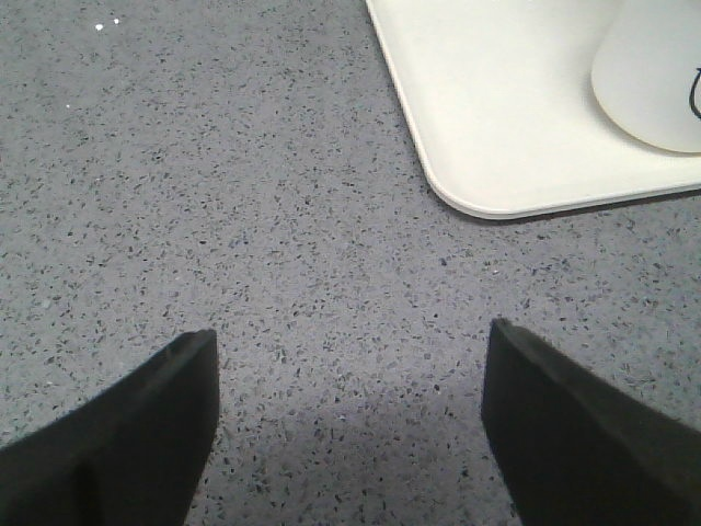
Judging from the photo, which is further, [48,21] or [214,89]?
[48,21]

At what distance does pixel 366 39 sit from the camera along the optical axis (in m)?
0.348

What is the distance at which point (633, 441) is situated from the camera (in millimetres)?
71

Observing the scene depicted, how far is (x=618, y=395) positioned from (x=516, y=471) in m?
0.028

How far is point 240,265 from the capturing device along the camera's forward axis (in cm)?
25.3

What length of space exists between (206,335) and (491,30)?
30.8 centimetres

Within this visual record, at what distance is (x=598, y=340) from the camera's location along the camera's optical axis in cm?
23.0

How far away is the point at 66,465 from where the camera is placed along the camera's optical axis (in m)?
0.065

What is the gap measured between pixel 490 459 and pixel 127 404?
0.161 m

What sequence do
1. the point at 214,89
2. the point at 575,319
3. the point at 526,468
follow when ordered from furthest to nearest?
the point at 214,89
the point at 575,319
the point at 526,468

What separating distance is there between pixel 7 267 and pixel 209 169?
0.105 metres

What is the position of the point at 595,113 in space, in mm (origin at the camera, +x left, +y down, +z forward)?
(-138, -71, 307)

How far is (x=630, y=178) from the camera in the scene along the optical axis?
28.0cm

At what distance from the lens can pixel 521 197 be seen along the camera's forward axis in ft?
0.895

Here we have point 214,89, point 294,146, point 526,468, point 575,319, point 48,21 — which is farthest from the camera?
point 48,21

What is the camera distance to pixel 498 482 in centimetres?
19.9

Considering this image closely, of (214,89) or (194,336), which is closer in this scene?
(194,336)

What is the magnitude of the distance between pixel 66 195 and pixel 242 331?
12.4 cm

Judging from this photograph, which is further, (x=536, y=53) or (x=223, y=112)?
(x=536, y=53)

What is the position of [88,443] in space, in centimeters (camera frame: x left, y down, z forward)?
(3.4, 2.6, 7.0)

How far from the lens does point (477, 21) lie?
355 mm

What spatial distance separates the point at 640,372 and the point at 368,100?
197mm

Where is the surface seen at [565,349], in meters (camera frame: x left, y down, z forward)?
(-0.091, 0.047, 0.228)
